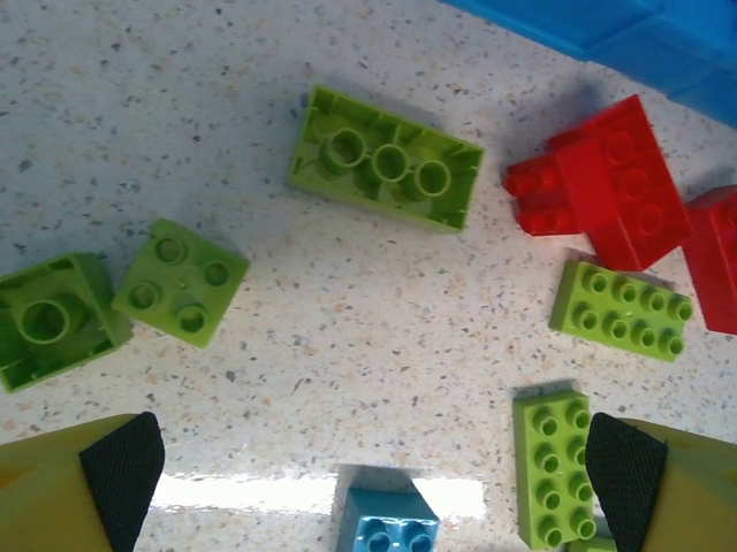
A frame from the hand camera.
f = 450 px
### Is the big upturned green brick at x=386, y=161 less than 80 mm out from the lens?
no

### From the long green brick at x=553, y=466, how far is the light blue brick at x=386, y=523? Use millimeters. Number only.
76

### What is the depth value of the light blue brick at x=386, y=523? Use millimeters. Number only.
161

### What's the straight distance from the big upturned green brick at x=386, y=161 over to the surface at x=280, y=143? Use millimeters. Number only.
40

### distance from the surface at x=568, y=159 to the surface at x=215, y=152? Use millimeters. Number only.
126

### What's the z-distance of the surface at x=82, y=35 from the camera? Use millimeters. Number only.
146

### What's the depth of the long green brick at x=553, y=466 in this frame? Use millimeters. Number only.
187

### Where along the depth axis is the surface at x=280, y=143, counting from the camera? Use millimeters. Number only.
164

